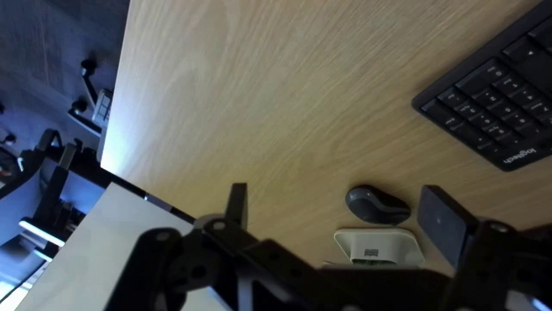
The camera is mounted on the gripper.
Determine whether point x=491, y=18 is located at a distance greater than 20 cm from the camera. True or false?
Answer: True.
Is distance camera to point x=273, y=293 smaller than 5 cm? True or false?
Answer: False.
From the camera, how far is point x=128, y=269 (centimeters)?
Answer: 9.2 cm.
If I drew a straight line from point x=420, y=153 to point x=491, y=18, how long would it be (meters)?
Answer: 0.176 m.
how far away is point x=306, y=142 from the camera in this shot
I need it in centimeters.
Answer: 44.8 cm.
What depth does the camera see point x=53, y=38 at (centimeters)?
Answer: 154.8 cm.
